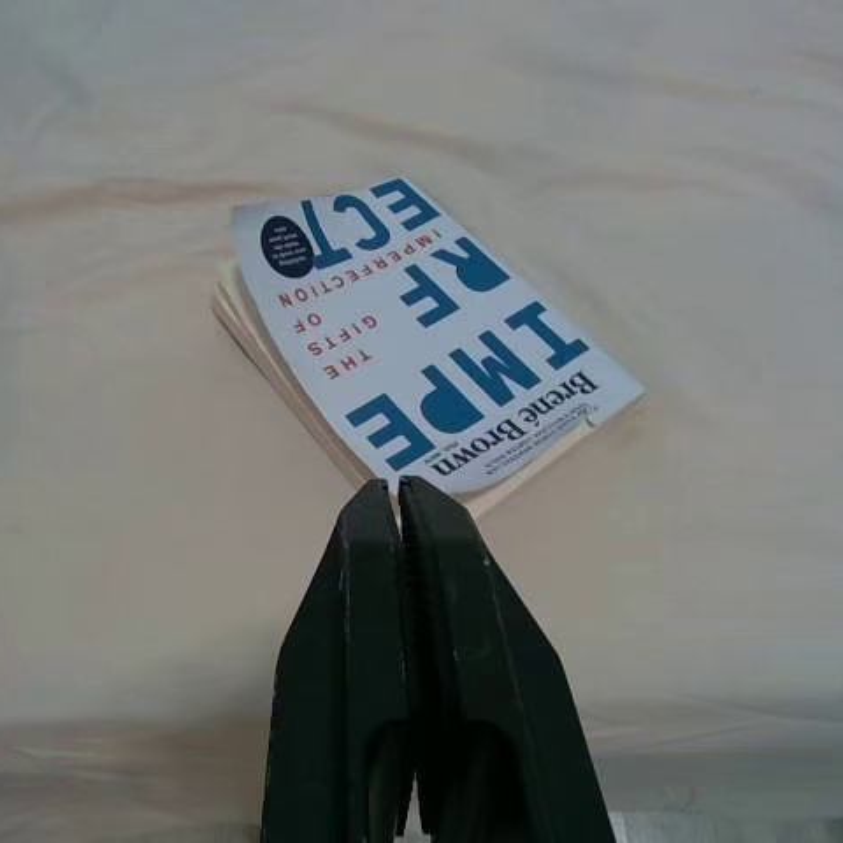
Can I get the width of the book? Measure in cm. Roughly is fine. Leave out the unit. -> 20
